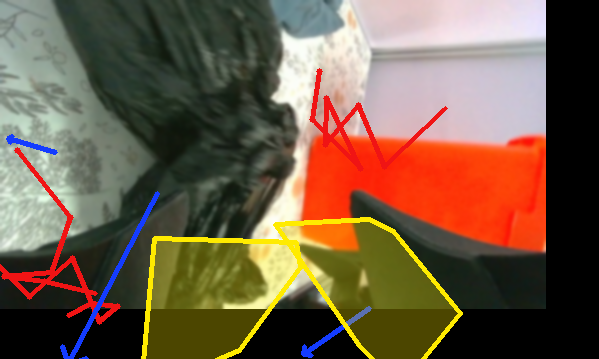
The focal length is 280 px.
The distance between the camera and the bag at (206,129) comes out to 21 centimeters.
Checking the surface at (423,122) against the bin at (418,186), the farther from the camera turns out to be the surface at (423,122).
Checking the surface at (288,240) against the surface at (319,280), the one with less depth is the surface at (288,240).
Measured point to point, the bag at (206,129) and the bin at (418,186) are 43 centimeters apart.
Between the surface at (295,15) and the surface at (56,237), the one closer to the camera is the surface at (56,237).
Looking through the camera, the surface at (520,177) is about 40 centimeters away.
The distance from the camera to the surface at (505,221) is 41 centimeters.
